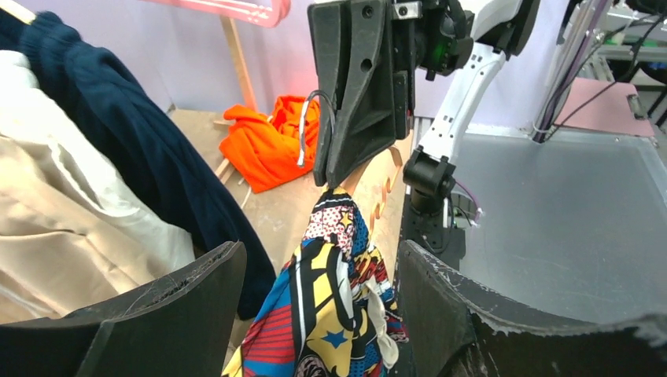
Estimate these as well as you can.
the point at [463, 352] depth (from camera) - 2.9 inches
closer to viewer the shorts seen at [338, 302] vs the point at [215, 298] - the point at [215, 298]
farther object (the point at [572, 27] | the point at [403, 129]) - the point at [572, 27]
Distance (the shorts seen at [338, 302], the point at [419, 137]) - 28.4 inches
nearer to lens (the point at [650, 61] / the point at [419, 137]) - the point at [419, 137]
